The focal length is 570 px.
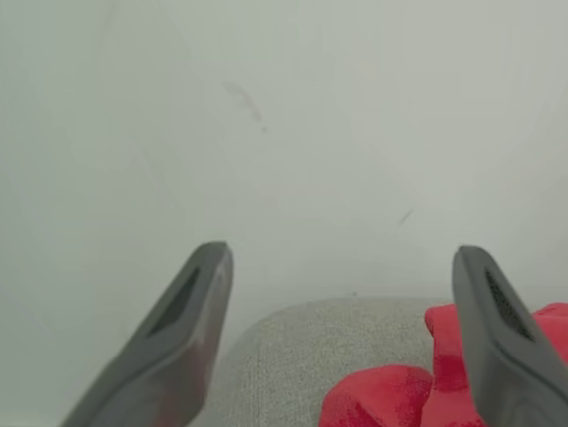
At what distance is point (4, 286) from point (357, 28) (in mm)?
374

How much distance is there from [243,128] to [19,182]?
18.4 centimetres

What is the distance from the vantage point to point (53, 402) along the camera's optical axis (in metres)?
0.572

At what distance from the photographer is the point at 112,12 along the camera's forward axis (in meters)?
0.426

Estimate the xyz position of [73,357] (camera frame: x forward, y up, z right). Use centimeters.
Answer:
(55.2, -13.7, -19.9)

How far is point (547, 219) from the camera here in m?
0.529

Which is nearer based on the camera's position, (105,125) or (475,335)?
(475,335)

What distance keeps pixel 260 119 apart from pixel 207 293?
38.5 cm

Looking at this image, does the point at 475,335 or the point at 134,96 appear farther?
the point at 134,96

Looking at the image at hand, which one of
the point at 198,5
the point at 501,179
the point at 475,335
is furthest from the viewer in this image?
the point at 501,179

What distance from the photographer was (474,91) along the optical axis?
0.470 meters

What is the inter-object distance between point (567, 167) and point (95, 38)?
1.382 ft

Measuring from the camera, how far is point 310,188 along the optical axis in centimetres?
49.8

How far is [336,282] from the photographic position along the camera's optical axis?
1.779 feet

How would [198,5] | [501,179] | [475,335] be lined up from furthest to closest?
[501,179] → [198,5] → [475,335]

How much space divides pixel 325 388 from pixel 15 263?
324mm

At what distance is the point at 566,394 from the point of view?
0.228 ft

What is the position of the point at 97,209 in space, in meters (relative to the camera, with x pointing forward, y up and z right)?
(0.490, 0.003, -0.156)

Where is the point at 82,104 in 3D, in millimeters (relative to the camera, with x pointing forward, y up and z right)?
(452, 83, -154)

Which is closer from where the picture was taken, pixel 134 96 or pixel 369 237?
pixel 134 96

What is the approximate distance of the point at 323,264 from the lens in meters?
0.533

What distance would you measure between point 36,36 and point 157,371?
0.413 m

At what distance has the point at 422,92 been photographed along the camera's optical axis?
468 mm
